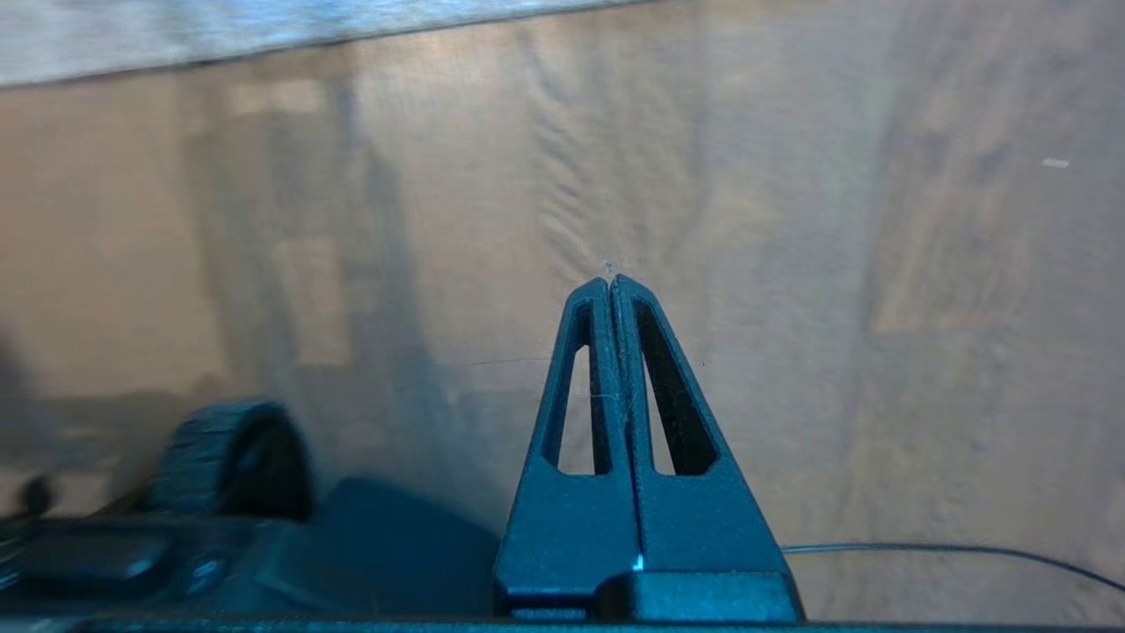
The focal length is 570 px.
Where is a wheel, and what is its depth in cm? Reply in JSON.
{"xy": [232, 464], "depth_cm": 45.3}
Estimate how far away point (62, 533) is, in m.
0.373
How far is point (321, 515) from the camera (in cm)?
49.2
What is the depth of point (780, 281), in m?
0.449
